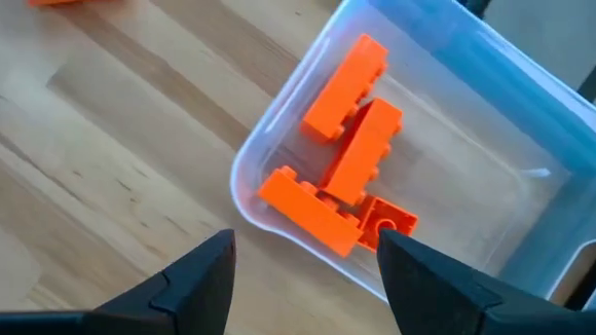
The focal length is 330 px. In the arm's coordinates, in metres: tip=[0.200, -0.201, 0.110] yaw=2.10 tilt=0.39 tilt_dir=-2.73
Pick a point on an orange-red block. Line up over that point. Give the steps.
Orange-red block: pixel (309, 210)
Where the gripper would land: (288, 222)
Error right in the image ≈ 0.013 m
Error up in the image ≈ 0.008 m
Image right, in the arm's axes = (cos(yaw), sin(yaw)) = (cos(2.10), sin(2.10)) = (-0.505, 0.863)
Image up, in the arm's axes = (-sin(yaw), cos(yaw)) = (-0.863, -0.505)
Move = error right × image right + error up × image up = 0.013 × (-0.505, 0.863) + 0.008 × (-0.863, -0.505) = (-0.013, 0.007) m
Goal = tip + move = (0.200, -0.201) + (-0.013, 0.007) = (0.187, -0.194) m
Length of the move = √((-0.013)² + 0.007²) = 0.015 m
Already lined up (within 0.02 m)? 0.015 < 0.02, so yes
